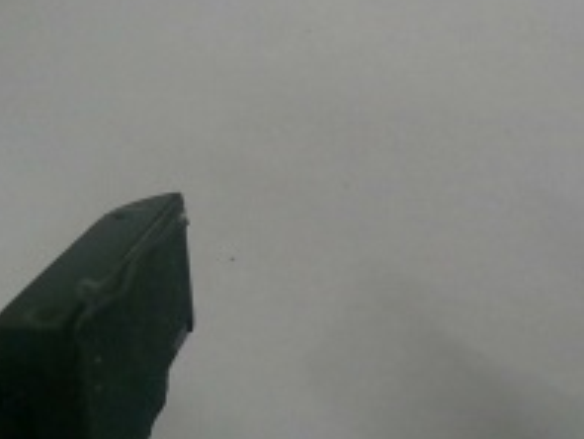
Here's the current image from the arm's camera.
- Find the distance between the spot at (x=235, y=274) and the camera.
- 5.9 in.
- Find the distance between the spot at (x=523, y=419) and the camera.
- 5.1 in.
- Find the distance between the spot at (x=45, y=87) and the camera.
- 7.3 in.
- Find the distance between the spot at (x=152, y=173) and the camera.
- 6.6 in.
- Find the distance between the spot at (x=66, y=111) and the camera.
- 7.1 in.
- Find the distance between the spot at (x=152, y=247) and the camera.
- 3.4 in.
